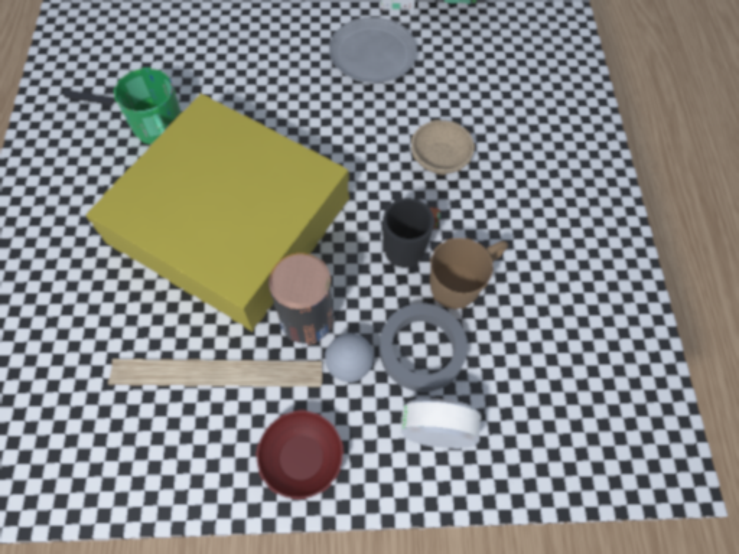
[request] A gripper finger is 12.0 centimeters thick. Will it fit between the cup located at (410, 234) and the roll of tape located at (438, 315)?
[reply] No
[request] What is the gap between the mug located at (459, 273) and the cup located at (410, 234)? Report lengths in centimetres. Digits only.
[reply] 1.4
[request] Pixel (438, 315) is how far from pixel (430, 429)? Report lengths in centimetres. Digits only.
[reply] 16.2
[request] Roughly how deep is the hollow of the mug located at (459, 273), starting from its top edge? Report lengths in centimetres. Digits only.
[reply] 6.0
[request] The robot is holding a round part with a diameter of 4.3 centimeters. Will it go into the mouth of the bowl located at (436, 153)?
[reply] Yes
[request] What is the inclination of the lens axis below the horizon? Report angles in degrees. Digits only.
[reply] 64
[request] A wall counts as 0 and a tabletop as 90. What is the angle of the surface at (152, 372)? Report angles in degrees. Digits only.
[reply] 90
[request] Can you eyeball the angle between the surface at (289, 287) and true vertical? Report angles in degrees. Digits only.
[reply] 90
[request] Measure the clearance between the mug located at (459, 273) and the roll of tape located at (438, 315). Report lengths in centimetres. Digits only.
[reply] 1.1
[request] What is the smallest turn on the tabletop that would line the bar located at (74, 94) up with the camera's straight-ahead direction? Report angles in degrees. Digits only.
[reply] 83
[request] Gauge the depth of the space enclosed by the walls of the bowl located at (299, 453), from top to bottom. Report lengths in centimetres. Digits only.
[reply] 2.5
